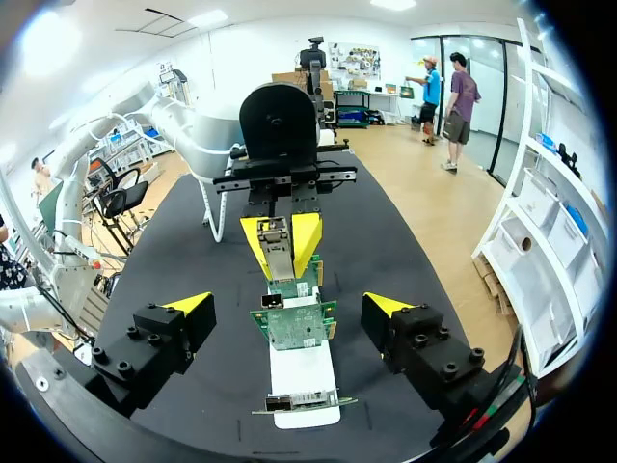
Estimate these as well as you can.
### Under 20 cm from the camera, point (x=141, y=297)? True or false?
False.

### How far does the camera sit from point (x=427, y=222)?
141 cm.

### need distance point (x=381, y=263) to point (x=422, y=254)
9 cm.

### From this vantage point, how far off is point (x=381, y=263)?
33 cm.

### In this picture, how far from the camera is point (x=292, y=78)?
261 cm.

